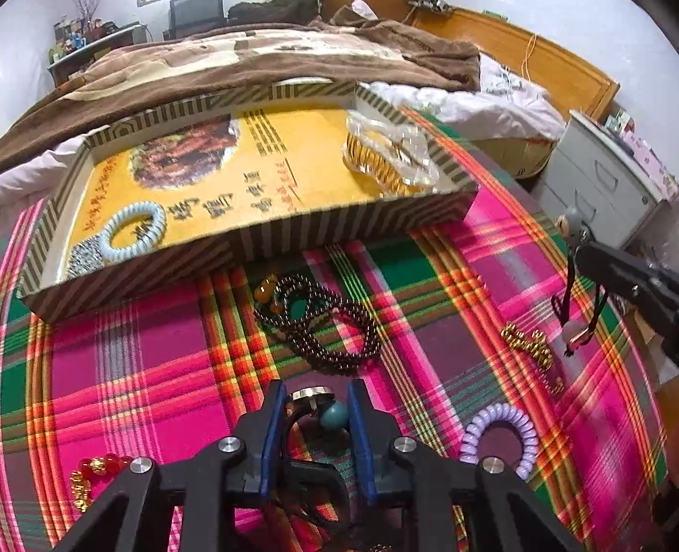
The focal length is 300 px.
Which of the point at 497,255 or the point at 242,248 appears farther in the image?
the point at 497,255

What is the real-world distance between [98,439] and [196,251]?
117mm

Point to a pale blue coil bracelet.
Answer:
(132,232)

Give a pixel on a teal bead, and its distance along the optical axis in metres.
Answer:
(335,416), 0.107 metres

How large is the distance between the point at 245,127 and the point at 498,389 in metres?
0.316

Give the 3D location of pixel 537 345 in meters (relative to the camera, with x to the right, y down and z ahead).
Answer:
(0.136, 0.042, 0.163)

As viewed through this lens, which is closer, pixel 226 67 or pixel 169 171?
pixel 169 171

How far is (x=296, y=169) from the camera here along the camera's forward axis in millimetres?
229

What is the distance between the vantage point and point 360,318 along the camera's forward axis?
6.25 inches

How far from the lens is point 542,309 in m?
0.185

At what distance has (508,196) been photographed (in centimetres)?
26.8

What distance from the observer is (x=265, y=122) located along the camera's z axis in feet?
0.923

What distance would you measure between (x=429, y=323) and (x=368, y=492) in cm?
11.5

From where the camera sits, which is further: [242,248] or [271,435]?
[242,248]

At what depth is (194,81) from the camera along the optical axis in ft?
1.688

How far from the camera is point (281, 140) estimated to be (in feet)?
0.847

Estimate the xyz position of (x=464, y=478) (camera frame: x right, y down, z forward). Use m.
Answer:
(0.036, 0.054, 0.062)

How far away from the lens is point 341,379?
139 mm

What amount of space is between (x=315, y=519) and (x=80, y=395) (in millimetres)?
143

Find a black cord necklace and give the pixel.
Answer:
(288, 433)
